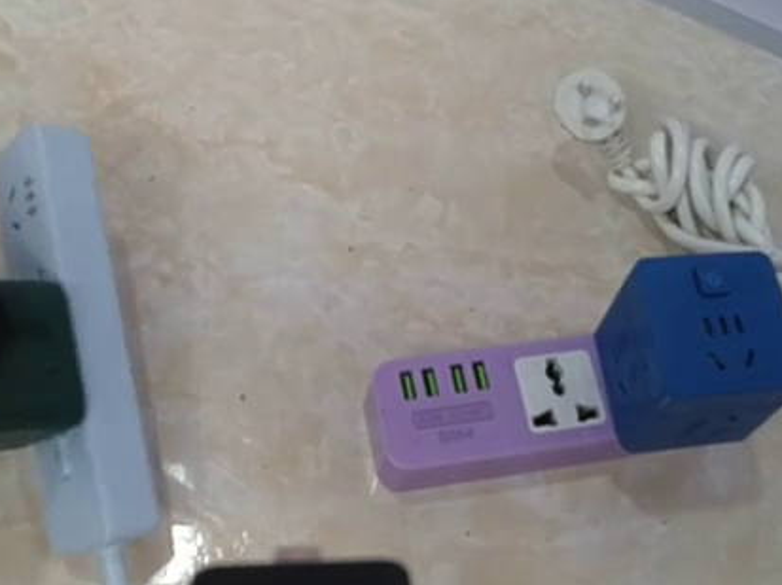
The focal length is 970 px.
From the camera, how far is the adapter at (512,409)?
39.2 cm
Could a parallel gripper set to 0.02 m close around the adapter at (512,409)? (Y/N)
N
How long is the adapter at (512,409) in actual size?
10.0 cm
